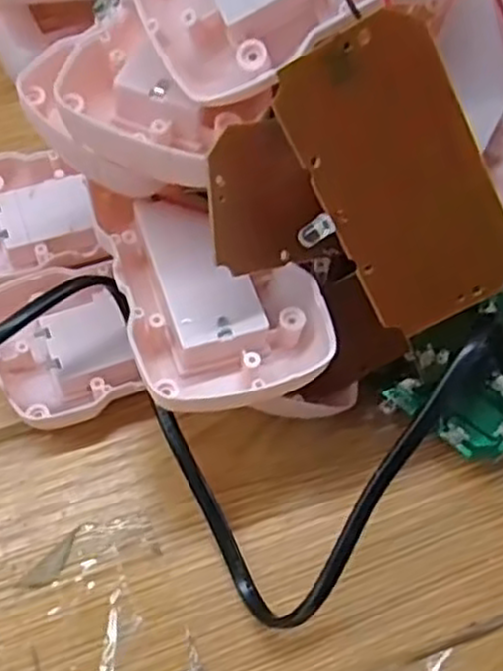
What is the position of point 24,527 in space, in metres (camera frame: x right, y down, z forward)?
(-0.071, 0.060, 0.223)

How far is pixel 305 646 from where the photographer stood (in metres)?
0.215

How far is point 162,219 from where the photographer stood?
0.222m

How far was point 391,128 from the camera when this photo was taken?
0.594 ft

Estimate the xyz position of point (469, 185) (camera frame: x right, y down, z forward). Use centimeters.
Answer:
(5.3, -3.6, 18.6)

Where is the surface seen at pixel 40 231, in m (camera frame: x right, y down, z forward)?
(-0.076, -0.037, 0.261)

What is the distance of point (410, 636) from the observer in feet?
0.721

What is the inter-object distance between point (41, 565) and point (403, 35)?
17.4cm

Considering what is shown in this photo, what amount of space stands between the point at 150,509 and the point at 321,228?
0.343ft

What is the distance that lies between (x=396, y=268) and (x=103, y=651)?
0.135 meters

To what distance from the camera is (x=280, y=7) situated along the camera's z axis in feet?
0.631

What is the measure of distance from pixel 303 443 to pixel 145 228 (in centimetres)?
8.9

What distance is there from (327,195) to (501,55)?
6.1cm

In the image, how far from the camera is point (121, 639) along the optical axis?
0.209 metres

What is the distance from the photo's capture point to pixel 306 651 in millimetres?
215

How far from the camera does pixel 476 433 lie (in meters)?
0.243

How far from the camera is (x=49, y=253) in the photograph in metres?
0.257
